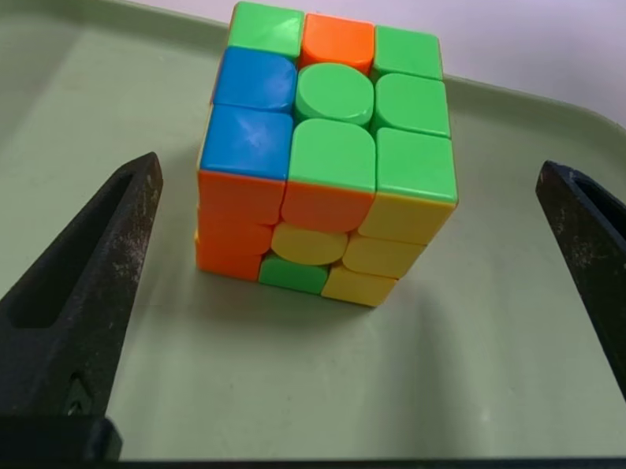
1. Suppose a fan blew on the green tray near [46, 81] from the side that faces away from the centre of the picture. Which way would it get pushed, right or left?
right
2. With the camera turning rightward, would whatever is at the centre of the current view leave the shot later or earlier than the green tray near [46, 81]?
later
